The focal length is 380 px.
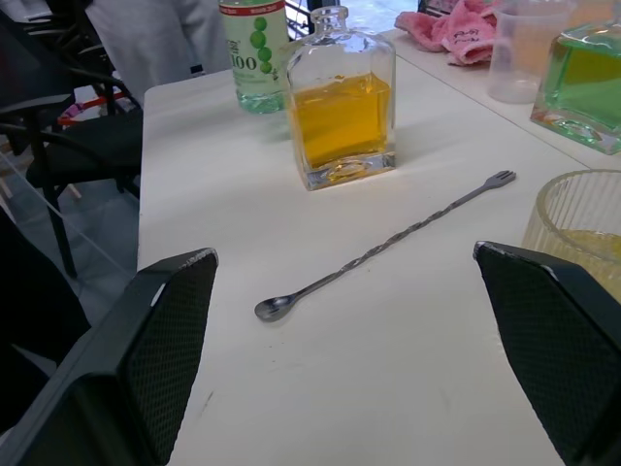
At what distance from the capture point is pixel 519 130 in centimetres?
39.2

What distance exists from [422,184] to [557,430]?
0.285 metres

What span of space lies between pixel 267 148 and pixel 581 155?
30.6 centimetres

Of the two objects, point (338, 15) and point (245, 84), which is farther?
point (245, 84)

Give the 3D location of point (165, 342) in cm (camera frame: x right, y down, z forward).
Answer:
(-2.6, 2.0, 6.8)

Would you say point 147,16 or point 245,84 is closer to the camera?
point 245,84

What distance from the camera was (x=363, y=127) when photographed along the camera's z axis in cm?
32.6

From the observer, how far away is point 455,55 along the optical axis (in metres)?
0.509

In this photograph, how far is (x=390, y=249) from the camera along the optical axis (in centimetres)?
28.7

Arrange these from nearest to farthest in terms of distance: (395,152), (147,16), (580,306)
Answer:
(580,306), (395,152), (147,16)

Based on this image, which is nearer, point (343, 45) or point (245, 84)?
point (343, 45)

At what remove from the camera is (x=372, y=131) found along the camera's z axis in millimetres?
329

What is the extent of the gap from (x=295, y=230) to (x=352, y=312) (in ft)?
0.309

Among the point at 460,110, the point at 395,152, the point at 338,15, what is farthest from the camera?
the point at 460,110

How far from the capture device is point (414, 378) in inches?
8.33

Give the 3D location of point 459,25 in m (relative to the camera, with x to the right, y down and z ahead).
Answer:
(0.216, -0.295, 0.549)

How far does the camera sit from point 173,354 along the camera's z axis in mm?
72

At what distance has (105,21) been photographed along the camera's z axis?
2.959 ft

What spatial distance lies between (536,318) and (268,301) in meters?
0.201

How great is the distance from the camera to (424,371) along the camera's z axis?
0.214 metres

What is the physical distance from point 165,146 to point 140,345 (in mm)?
436

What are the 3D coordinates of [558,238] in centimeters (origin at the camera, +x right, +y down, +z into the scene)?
(10.4, 0.4, 15.8)

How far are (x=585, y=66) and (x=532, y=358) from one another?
363 millimetres
